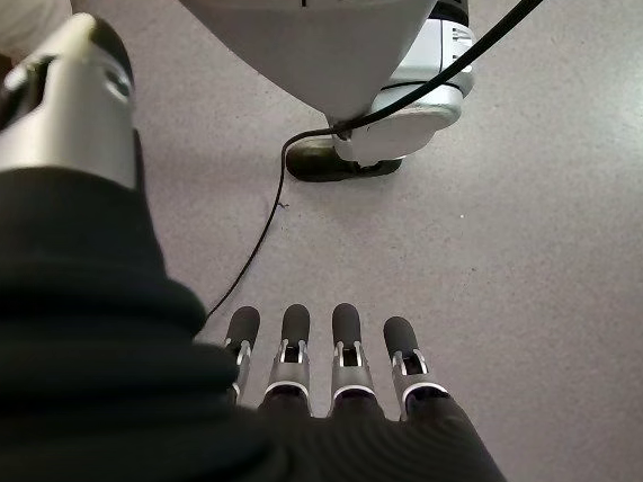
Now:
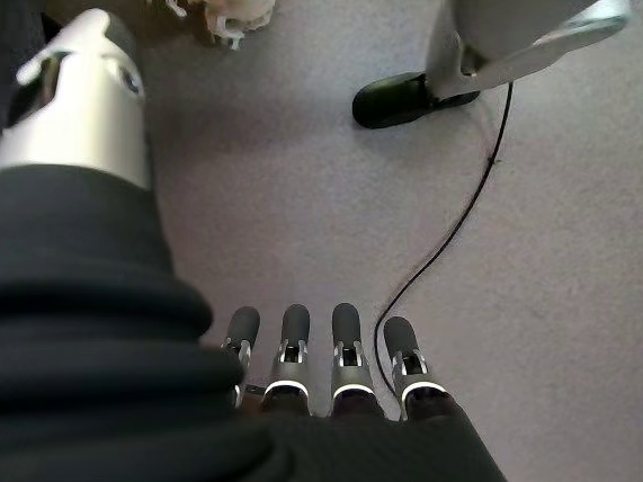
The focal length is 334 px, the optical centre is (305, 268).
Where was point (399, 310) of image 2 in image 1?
hidden
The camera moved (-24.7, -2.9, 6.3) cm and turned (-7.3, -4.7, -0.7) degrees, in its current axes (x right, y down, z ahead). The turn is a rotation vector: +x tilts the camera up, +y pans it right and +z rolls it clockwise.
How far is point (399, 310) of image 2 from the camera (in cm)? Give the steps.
In image 1: hidden, so can't triangulate
Estimated depth: about 60.6 cm
